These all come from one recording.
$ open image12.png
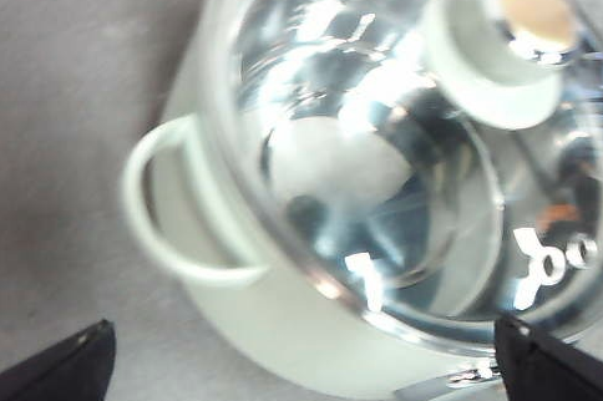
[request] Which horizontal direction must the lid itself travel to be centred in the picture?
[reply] Left.
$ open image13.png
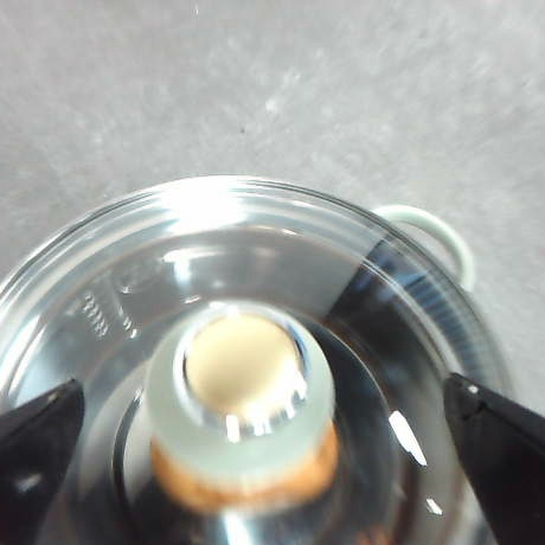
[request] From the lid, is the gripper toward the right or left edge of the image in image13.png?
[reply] Right.
